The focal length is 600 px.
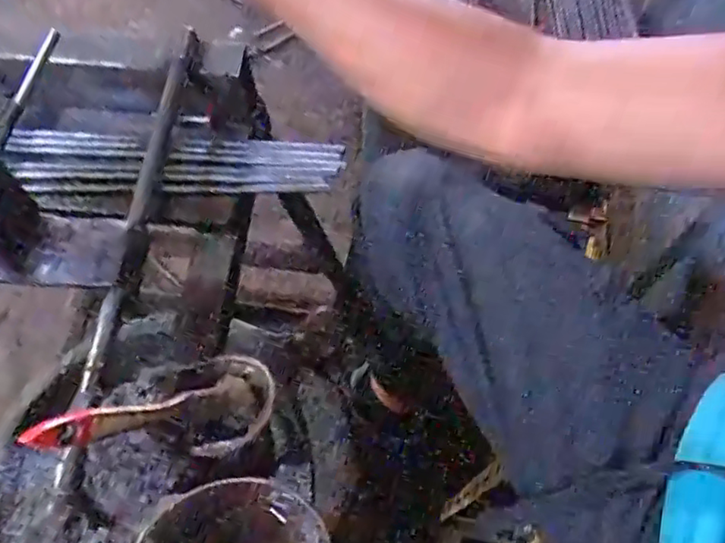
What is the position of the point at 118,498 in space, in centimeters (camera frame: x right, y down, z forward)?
(-16.2, 15.1, 39.9)

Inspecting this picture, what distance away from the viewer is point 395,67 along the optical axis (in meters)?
0.357

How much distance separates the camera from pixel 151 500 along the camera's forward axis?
1.323 ft

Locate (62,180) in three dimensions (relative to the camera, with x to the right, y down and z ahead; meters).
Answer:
(-0.280, -0.084, 0.575)

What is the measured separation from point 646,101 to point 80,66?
0.491 m

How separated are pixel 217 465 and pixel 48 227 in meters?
0.209

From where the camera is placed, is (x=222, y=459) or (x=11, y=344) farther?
(x=11, y=344)

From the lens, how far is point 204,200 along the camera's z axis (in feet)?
1.860

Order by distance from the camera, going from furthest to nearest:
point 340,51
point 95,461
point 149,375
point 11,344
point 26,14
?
point 11,344 → point 26,14 → point 149,375 → point 95,461 → point 340,51

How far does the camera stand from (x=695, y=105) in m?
0.311

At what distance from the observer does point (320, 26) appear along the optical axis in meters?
0.364

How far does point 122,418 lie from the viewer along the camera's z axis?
1.280 ft

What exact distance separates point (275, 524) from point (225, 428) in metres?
0.078

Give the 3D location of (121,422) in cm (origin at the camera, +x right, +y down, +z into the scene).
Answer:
(-15.5, 9.8, 38.9)

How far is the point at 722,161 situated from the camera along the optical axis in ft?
1.070

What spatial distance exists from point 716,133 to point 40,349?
1.276 m

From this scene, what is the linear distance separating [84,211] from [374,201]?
269 millimetres

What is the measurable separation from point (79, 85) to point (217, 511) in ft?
1.371

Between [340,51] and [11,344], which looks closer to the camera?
[340,51]

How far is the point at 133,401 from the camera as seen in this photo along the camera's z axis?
431 mm

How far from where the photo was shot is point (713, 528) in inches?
14.28

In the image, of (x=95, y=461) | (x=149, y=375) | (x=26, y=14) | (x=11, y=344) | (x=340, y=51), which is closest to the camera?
(x=340, y=51)
